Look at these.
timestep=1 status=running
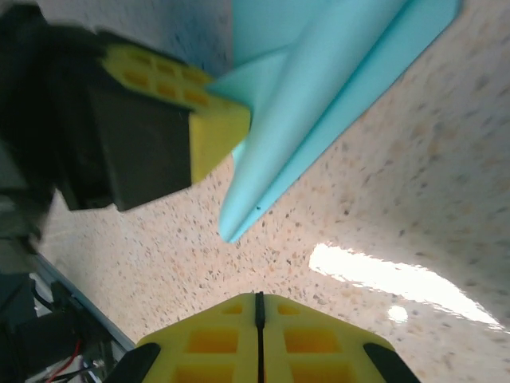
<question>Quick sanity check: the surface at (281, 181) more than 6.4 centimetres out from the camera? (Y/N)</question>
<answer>Y</answer>
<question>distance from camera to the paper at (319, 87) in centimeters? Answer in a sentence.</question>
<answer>I'd say 10.8 centimetres.</answer>
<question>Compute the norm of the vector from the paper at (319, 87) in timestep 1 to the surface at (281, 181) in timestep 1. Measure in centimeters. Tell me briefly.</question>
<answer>Around 4.7 centimetres.</answer>
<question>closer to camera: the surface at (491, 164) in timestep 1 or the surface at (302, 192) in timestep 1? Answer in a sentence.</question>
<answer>The nearer one is the surface at (491, 164) in timestep 1.</answer>
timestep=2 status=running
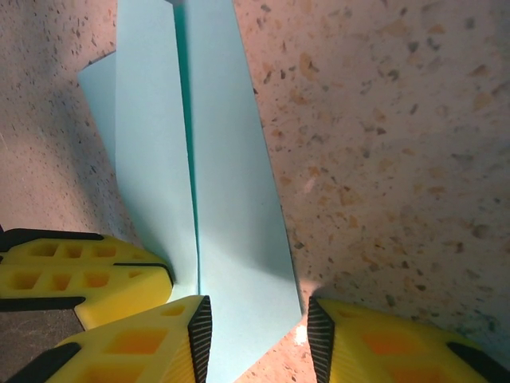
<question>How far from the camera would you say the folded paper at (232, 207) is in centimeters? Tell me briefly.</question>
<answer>Roughly 10.0 centimetres from the viewpoint.</answer>
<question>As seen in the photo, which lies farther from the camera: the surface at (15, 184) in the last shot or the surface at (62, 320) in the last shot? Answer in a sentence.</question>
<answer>The surface at (15, 184) in the last shot sits farther back.</answer>
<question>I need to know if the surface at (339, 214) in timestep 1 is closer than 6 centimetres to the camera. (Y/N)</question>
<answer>N</answer>
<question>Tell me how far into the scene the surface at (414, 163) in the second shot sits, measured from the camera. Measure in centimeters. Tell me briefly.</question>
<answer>Estimated at 5.9 centimetres.</answer>
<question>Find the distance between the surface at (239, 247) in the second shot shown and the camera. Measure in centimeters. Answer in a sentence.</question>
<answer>The camera is 10.5 centimetres from the surface at (239, 247) in the second shot shown.</answer>
